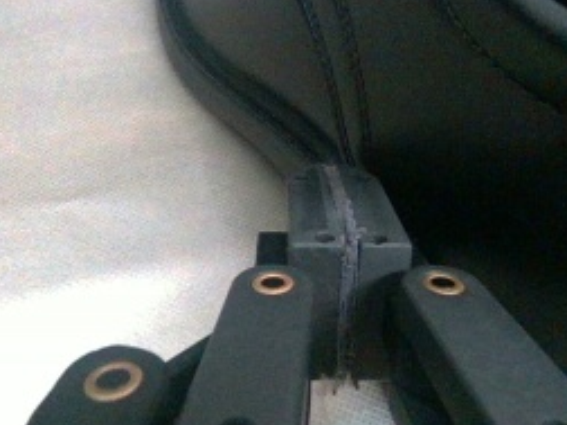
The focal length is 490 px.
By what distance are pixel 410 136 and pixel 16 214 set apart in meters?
0.105

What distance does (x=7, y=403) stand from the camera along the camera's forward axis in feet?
0.348

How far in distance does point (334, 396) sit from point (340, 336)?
37 mm

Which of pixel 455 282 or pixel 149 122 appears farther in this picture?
pixel 149 122

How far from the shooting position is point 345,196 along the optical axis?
0.090 meters

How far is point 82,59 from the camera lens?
0.164 m

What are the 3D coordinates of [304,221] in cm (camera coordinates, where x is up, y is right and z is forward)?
(-0.1, 0.4, 8.4)

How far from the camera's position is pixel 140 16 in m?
0.181

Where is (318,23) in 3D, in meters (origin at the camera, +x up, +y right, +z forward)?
(0.035, 0.007, 0.089)

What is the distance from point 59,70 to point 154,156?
1.91 inches

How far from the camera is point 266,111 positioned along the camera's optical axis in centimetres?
12.1

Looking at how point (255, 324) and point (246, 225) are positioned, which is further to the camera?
point (246, 225)

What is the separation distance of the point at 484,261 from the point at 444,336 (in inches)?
1.06

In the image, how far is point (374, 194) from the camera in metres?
0.089

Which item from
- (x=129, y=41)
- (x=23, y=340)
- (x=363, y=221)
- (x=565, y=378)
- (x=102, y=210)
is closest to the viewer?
(x=565, y=378)

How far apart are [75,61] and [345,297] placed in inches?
5.24

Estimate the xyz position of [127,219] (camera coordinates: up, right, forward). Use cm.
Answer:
(-0.2, -4.3, 13.4)

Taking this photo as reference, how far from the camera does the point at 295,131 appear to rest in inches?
4.45

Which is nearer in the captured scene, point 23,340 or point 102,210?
point 23,340

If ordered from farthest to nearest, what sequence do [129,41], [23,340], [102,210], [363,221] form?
[129,41]
[102,210]
[23,340]
[363,221]

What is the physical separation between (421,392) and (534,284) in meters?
0.026

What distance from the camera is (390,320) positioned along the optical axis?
3.11 inches

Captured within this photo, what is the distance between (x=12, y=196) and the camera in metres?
0.132
